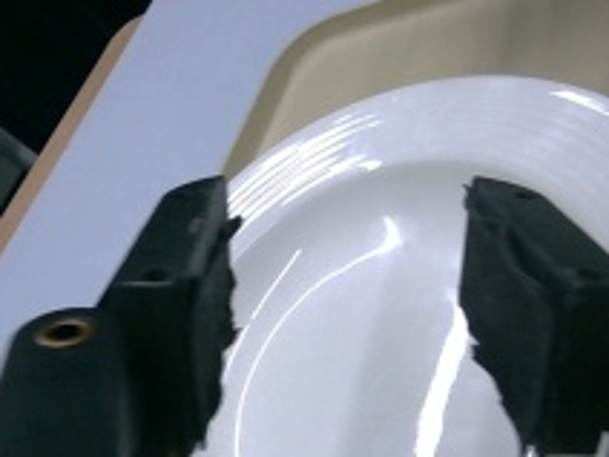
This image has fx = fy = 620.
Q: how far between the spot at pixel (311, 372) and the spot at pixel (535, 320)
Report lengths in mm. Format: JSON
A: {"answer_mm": 145}
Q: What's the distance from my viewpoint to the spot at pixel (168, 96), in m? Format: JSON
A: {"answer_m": 0.44}
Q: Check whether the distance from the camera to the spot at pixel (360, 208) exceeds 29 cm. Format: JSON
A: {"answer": false}
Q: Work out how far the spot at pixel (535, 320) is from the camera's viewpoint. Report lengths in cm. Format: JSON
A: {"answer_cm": 8}
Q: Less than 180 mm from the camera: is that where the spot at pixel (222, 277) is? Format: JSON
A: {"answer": true}
